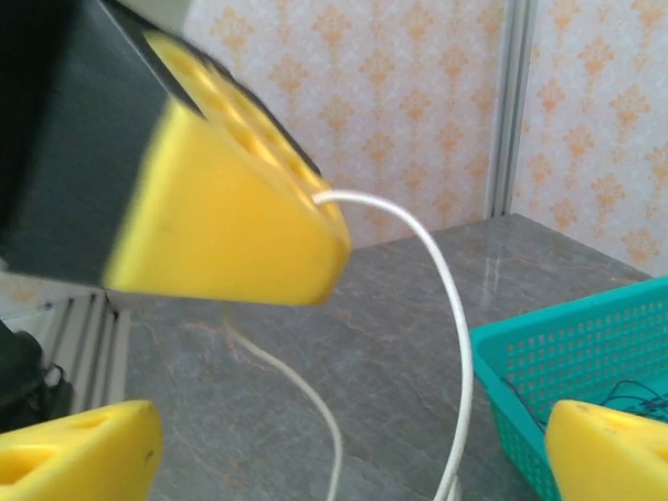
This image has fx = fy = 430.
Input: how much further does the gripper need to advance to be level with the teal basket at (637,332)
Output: 26.2cm
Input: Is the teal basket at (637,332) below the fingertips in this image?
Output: no
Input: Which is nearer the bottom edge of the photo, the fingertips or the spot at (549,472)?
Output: the spot at (549,472)
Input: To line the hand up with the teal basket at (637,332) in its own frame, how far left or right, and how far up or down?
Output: right 26.6cm; down 16.4cm
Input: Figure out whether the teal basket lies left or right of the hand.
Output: right
